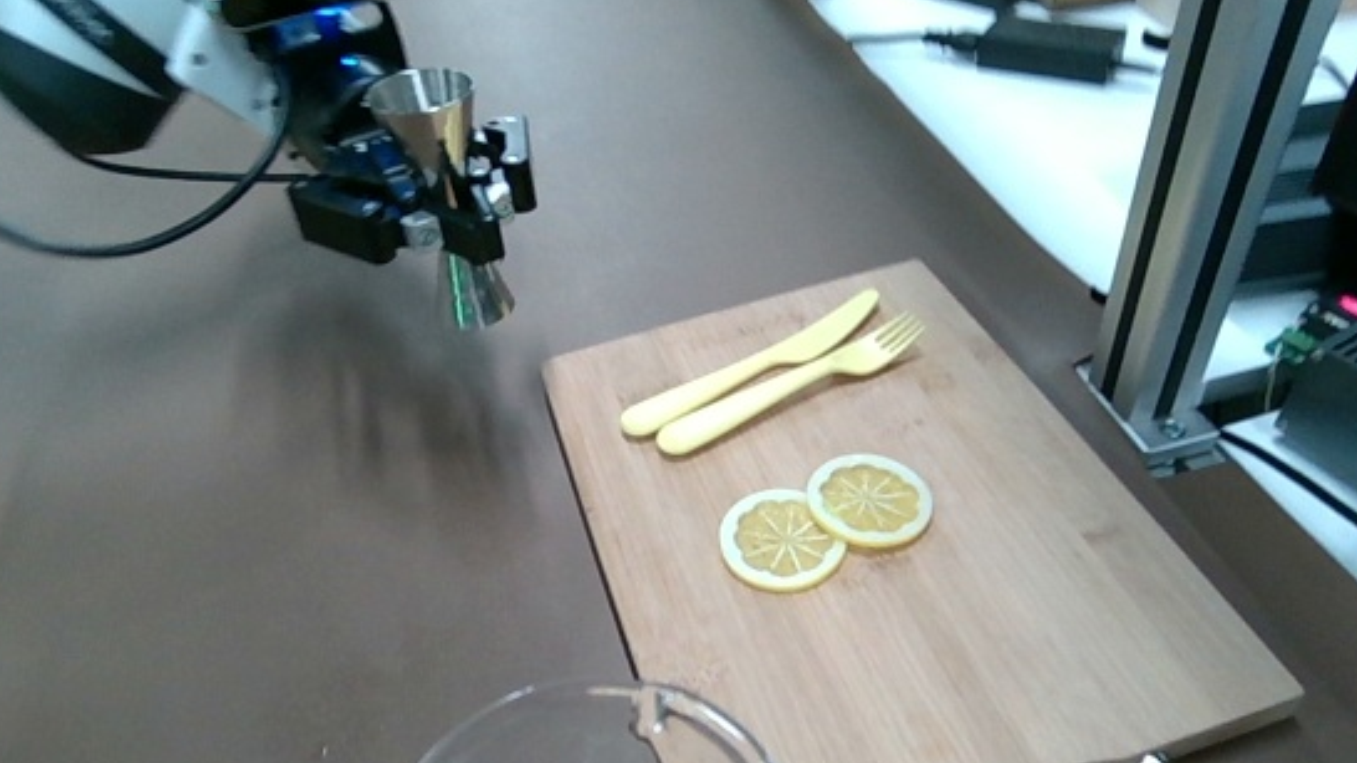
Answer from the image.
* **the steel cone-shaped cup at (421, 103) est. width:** 43mm
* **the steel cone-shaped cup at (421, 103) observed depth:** 432mm
